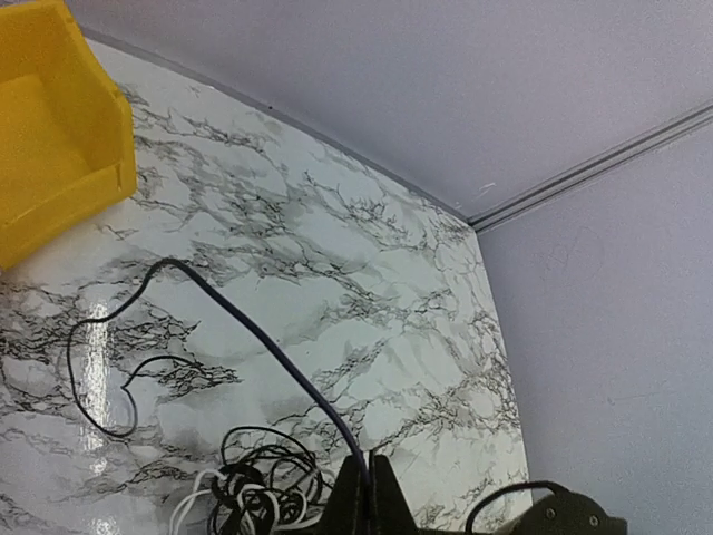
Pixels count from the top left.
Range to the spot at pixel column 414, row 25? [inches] The camera is 14.5 inches from the spot at pixel column 414, row 25.
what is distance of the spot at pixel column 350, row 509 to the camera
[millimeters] I'd say 66 millimeters.
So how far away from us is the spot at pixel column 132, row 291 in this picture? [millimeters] It's 245 millimeters away.
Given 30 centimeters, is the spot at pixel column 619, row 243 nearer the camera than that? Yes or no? no
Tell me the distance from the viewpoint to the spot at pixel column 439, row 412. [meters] 0.462 meters, roughly.
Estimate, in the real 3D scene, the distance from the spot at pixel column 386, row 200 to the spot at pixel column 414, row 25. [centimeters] approx 26.1 centimeters
